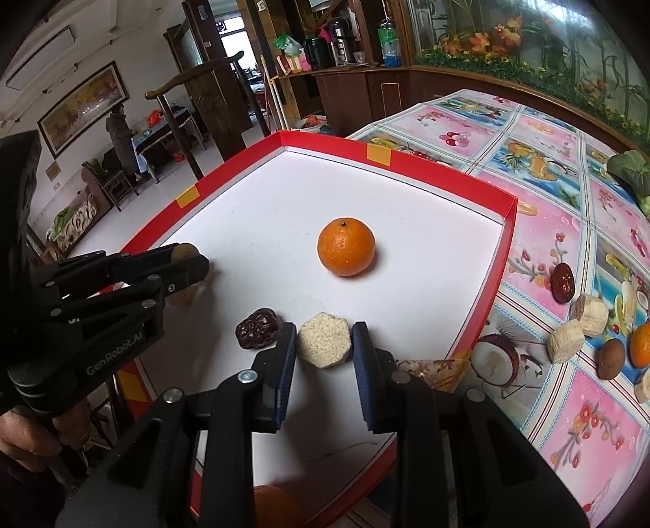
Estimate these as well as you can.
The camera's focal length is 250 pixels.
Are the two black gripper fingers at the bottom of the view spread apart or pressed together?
The gripper fingers are spread apart.
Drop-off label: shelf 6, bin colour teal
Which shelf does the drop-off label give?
The drop-off label gives shelf 6.
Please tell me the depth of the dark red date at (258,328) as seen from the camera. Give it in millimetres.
The range from the camera to the dark red date at (258,328) is 125 millimetres.
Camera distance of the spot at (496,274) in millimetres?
By my estimate, the spot at (496,274) is 110 millimetres from the camera.
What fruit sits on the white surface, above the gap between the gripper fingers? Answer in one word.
Orange
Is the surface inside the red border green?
No, the surface inside the red border is white.
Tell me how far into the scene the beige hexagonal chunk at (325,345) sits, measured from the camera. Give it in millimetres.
The z-distance from the camera to the beige hexagonal chunk at (325,345) is 111 millimetres.
